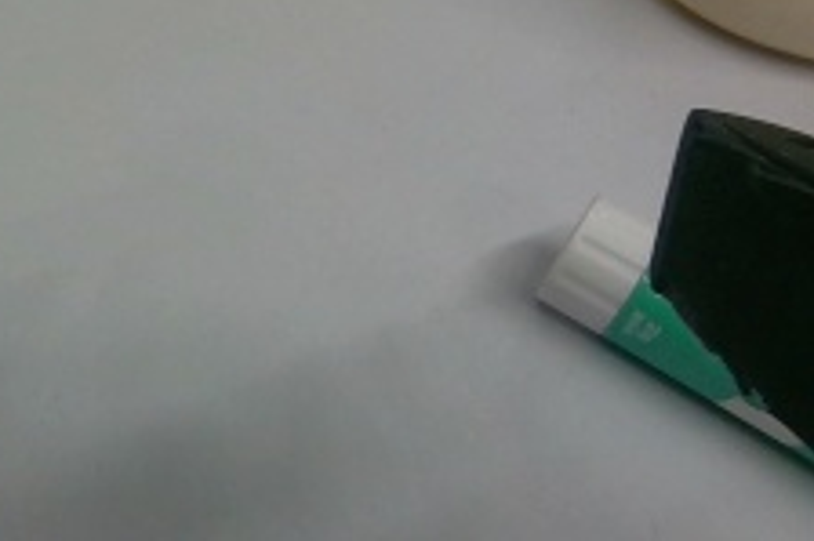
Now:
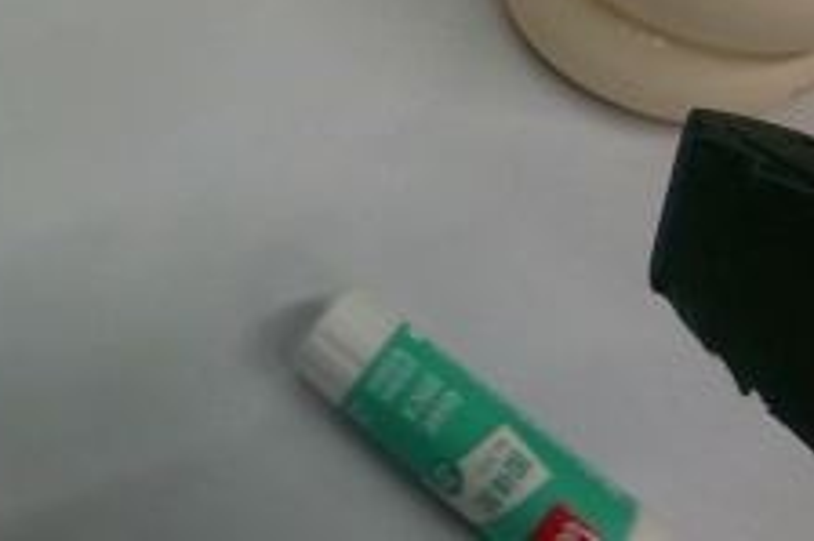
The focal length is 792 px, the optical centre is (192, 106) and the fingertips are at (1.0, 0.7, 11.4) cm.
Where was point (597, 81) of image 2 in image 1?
[765, 30]
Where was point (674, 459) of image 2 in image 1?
out of view
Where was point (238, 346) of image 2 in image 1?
[463, 286]
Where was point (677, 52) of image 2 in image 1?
out of view
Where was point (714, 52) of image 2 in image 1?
out of view
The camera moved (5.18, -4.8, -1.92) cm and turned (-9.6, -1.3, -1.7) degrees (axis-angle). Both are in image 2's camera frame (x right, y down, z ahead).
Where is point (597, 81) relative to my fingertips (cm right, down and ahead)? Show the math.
In image 1: (765, 30)
Lens distortion: small
With the camera's turn undone = (765, 30) rotated by (9.6, 1.3, 1.7) degrees = (814, -92)
Shift in x = 814 - 597 = 217 px
Pixels from centre = 814 - 192 = 622 px
Depth = (focal length * move right - pixels from centre * move ahead) / shift = (792 * 5.18 - 622 * (-1.92)) / 217 = (4102.56 - (-1194.24)) / 217 = 5296.8 / 217 = 24.4 cm
Right of the camera = (x - centre x) * depth / focal length = (597 - 192) * 24.4 / 792 = 12.5 cm
Down from the camera = (y - centre y) * depth / focal length = (81 - 106) * 24.4 / 792 = -0.8 cm
From the fingertips = (right, down, depth) - fingertips = (12.5, -0.8, 24.4) - (1.0, 0.7, 11.4) = (11.5, -1.5, 13.0) cm
Between the fingers? no
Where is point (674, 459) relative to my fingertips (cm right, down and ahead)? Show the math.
In image 1: out of view, so can't triangulate
Estimated depth ≈ 18.3 cm
Right of the camera ≈ 11.3 cm
Down from the camera ≈ 8.3 cm
From the fingertips = (right, down, depth) - fingertips = (11.3, 8.3, 18.3) - (1.0, 0.7, 11.4) = (10.3, 7.6, 6.9) cm
Between the fingers? no
